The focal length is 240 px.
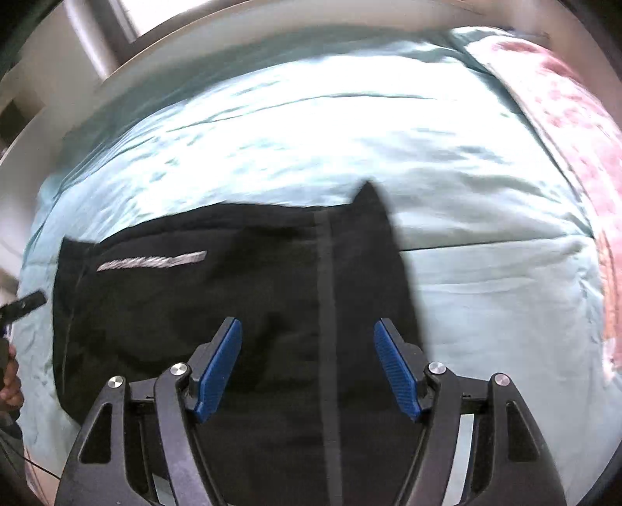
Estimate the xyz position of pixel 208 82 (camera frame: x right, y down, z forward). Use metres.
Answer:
(-0.325, -0.568, 0.567)

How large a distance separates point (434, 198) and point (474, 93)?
1.335 ft

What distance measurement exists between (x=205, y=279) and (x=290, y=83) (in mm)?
546

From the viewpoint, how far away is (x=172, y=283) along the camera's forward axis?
274 mm

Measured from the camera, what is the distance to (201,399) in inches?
2.52

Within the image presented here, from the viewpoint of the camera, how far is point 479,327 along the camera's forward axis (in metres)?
0.236

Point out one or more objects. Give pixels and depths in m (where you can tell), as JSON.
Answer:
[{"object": "pink patterned blanket", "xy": [563, 97]}, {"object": "quilt", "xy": [485, 311], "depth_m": 0.242}]

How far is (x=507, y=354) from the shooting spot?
20.8 cm

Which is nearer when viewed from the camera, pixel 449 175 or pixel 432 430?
pixel 432 430

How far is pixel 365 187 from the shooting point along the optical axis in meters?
0.353

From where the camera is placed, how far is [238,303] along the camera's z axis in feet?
0.882

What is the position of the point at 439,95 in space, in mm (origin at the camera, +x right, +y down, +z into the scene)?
(307, -390, 413)

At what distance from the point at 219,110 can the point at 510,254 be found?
69.7 centimetres

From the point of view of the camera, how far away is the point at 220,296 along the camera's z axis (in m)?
0.271

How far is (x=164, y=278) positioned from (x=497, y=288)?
439mm

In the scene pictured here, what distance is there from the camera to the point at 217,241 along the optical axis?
0.295m

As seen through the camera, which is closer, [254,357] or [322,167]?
[254,357]

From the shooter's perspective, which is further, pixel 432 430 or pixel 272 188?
pixel 272 188
